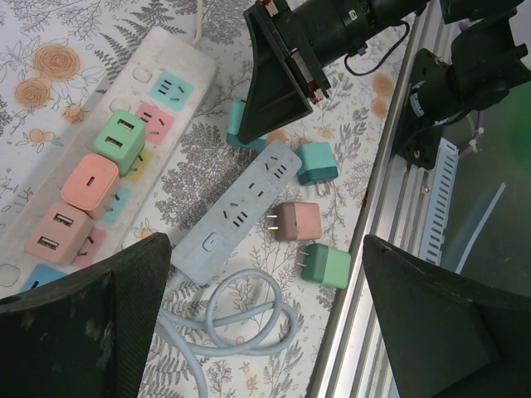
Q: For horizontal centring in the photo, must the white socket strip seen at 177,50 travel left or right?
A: right
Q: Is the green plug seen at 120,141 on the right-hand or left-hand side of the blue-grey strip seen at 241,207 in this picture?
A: left
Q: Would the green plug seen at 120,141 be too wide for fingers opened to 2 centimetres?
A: yes
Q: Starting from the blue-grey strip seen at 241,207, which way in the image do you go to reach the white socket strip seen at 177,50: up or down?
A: up
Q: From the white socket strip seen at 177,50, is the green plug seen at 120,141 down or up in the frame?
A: down
